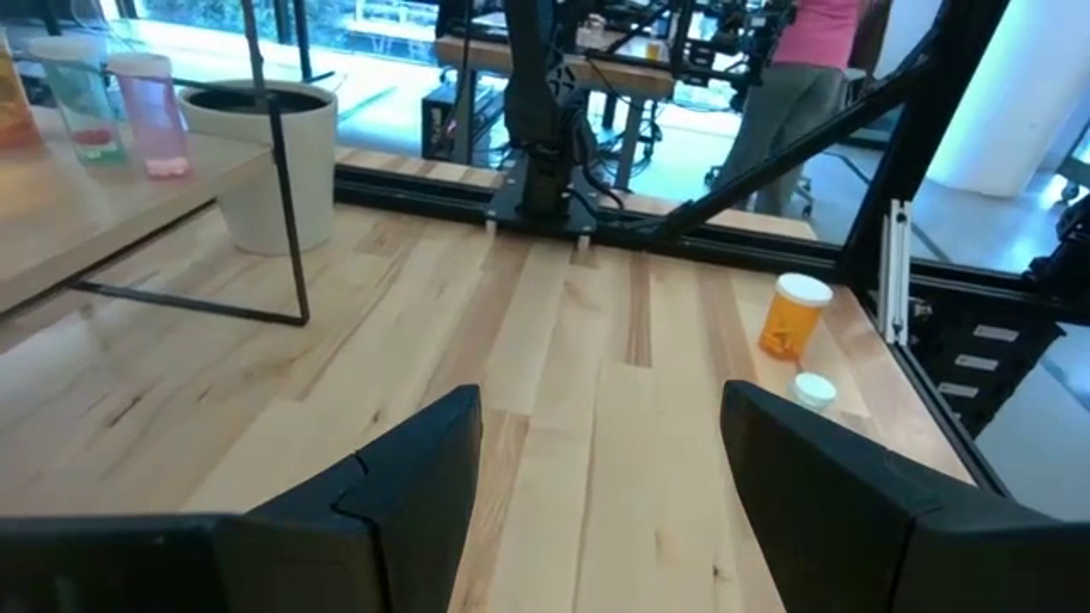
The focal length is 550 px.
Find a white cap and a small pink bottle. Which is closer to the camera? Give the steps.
White cap: at (801, 288), depth: about 46.9 cm
Small pink bottle: at (142, 68), depth: about 28.0 cm
Depths: 28.0 < 46.9
Closer: small pink bottle
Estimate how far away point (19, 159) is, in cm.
30.3
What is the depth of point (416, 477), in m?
0.070
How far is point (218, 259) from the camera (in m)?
0.521
